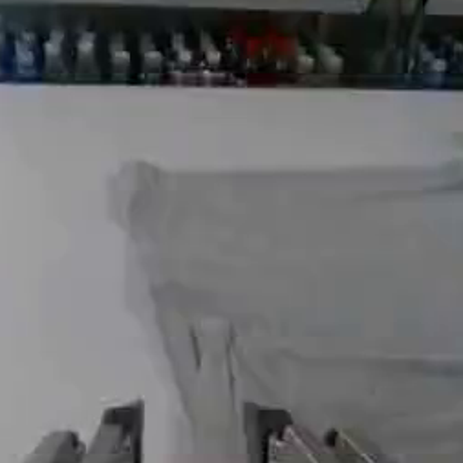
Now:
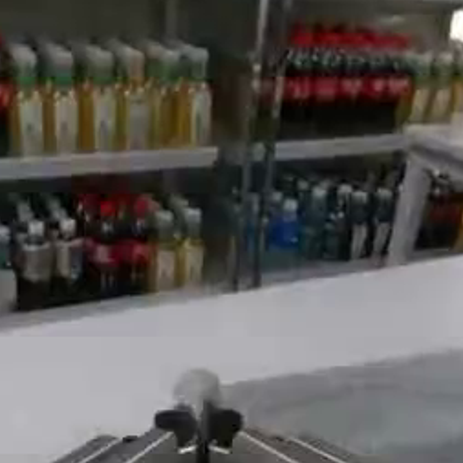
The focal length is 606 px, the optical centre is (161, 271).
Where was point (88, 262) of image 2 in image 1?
hidden
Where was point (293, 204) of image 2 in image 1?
[443, 64]
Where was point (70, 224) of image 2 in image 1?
[216, 57]
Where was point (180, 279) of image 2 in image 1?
hidden
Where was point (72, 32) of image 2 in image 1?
out of view
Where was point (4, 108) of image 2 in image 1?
out of view
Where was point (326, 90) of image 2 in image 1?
out of view
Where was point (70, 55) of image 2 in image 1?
out of view
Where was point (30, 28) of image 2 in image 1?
out of view
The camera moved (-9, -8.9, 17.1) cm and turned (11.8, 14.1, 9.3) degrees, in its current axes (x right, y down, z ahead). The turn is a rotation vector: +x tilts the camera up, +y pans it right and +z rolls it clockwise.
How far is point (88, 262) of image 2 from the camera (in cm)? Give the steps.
Same point in image 1: hidden, so can't triangulate
Depth ≈ 131.5 cm
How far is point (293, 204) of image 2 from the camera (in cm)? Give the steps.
Same point in image 1: (443, 64)
Lens distortion: small
Without the rotation = (443, 64) rotated by (-11.8, -14.1, -9.3) degrees = (246, 179)
Shift in x = 246 − 293 = -47 px
Pixels from centre = 246 − 161 = 85 px
Depth = (focal length × move right − pixels from centre × move ahead) / shift = (606 × (-9) − 85 × 17.1) / (-47) = (-5454 − 1453.5) / (-47) = -6907.5 / (-47) = 147.0 cm
